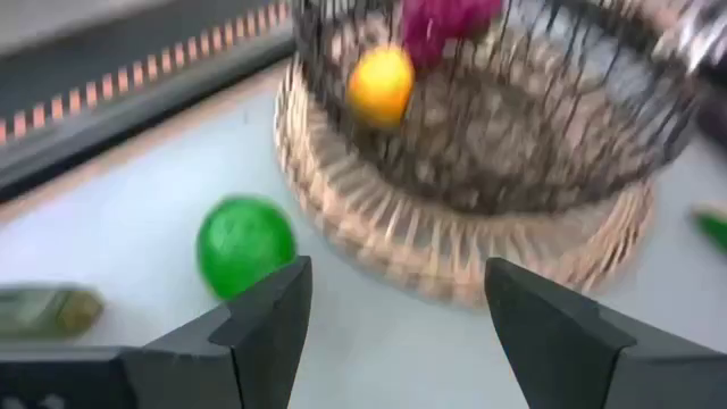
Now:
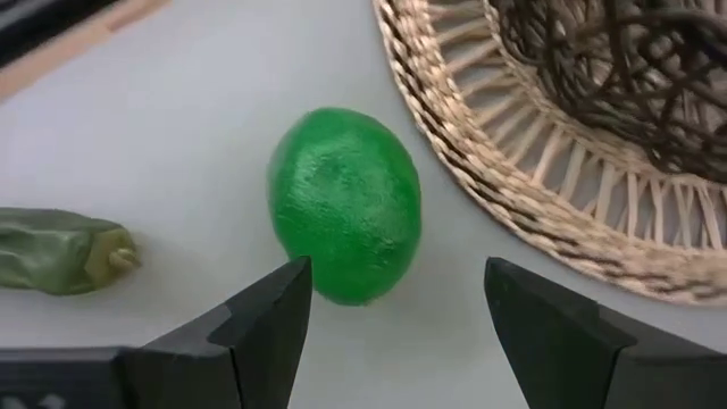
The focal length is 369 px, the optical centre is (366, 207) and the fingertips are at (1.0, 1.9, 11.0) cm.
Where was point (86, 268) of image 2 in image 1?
[61, 316]
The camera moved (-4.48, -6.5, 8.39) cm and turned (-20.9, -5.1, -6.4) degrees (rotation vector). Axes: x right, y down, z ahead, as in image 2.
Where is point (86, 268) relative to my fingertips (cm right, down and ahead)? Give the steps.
Match in image 1: (61, 316)
Lens distortion: small
Corrected for the turn = (61, 316) rotated by (20.9, 5.1, 6.4) degrees = (116, 146)
Shift in y = 146 - 268 = -122 px
Pixels from centre = 146 - 207 = -61 px
Depth = (focal length * move down - pixels from centre * move ahead) / shift = (369 * (-6.5) - (-61) * 8.39) / (-122) = (-2398.5 - (-511.79)) / (-122) = -1886.71 / (-122) = 15.5 cm
Right of the camera = (x - centre x) * depth / focal length = (86 - 366) * 15.5 / 369 = -11.8 cm
Down from the camera = (y - centre y) * depth / focal length = (268 - 207) * 15.5 / 369 = 2.6 cm
Offset = (right, down, depth) - fingertips = (-11.8, 2.6, 15.5) - (1.0, 1.9, 11.0) = (-12.8, 0.7, 4.5) cm
Between the fingers? no
